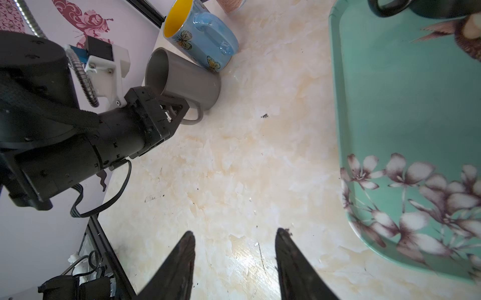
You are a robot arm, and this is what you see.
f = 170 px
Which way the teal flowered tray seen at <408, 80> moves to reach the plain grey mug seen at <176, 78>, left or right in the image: left.
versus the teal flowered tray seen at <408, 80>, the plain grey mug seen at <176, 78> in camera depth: farther
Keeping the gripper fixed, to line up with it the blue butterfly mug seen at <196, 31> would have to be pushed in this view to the right.
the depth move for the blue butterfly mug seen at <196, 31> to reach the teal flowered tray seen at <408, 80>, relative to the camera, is closer
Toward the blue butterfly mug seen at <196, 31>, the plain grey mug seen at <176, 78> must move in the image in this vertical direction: up.
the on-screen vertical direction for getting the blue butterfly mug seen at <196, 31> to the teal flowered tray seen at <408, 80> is down
